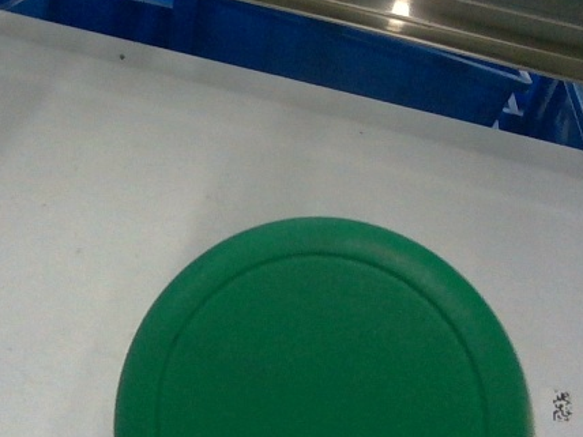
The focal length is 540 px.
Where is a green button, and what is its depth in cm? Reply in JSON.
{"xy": [326, 392], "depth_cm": 6.4}
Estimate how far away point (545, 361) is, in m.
0.320
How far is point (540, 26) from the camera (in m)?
0.357
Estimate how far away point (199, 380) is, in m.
0.065
